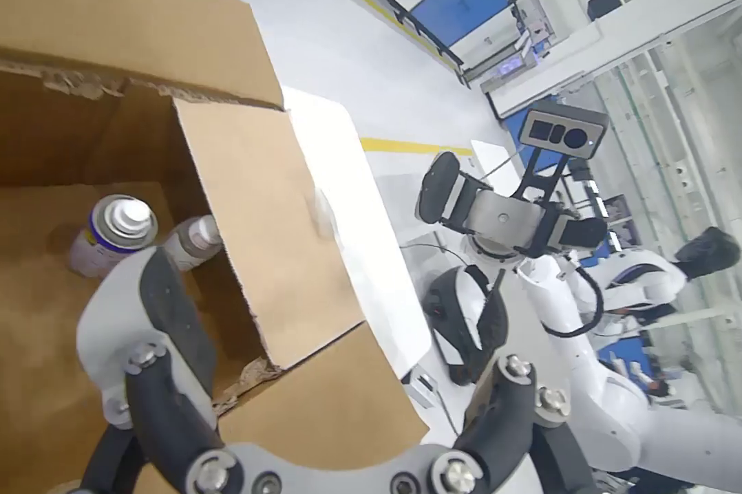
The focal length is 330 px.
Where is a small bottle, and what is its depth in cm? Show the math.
Position in the image: (195, 240)
Opposite edges: (182, 223), (206, 259)
Apparent size = sqrt((206 - 182)^2 + (259 - 223)^2) = 43 px
Real size ≈ 3.8 cm
Depth = focal length * real size / apparent size = 330 * 3.8 / 43 = 29.2 cm
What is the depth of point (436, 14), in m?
3.610
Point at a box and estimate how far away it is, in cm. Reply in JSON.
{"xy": [61, 68], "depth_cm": 18.9}
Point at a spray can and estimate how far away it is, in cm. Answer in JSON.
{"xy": [122, 225], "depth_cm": 23.4}
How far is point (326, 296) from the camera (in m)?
0.297
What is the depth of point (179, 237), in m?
0.287
